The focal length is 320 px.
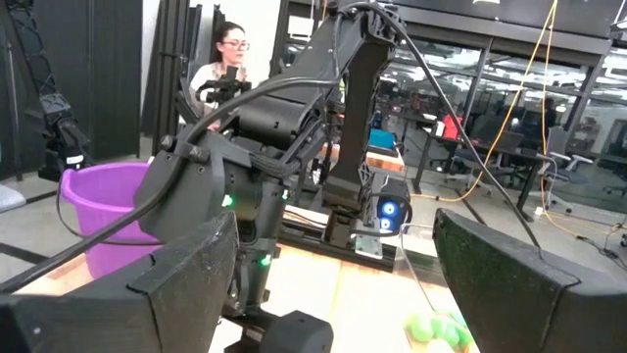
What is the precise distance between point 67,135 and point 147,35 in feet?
10.408

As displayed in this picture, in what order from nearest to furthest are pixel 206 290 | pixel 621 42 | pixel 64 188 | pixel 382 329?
pixel 206 290 → pixel 64 188 → pixel 382 329 → pixel 621 42

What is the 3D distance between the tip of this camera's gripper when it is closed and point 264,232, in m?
0.164

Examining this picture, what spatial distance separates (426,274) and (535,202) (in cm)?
437.1

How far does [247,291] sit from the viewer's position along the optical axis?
10.27 inches

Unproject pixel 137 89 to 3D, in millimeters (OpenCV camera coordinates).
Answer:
(-1731, -827, 3137)

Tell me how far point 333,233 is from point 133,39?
3.233 m

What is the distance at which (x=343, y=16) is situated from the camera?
1.184 ft

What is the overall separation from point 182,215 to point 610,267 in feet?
12.823

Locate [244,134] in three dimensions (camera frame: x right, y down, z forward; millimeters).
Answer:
(-59, -34, 280)

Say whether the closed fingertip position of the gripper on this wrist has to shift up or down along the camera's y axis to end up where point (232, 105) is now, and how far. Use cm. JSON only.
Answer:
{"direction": "up", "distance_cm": 7.0}

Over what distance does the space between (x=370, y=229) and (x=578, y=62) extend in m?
4.541

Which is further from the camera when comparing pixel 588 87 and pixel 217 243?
pixel 588 87

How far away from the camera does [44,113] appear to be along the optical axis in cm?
61.7

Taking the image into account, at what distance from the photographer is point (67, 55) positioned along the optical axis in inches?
93.92

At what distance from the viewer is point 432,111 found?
4.099m

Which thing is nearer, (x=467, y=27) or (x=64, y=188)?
(x=64, y=188)

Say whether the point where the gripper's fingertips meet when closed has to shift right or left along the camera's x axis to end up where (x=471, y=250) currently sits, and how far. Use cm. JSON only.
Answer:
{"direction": "right", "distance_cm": 3.2}

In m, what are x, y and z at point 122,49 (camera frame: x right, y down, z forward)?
(-1.724, -1.126, 2.873)

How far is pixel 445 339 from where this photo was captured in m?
0.421

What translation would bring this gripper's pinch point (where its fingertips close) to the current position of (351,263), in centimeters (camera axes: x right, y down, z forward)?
(6.1, 14.5, 46.8)

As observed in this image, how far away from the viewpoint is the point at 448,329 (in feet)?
1.423

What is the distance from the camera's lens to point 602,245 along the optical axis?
127.57 inches

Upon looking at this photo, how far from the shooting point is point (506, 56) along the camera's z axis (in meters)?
3.811

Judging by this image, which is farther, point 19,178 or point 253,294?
point 19,178

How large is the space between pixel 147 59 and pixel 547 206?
504.9cm

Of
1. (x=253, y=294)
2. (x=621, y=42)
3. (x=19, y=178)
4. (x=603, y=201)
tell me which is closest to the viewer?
(x=253, y=294)
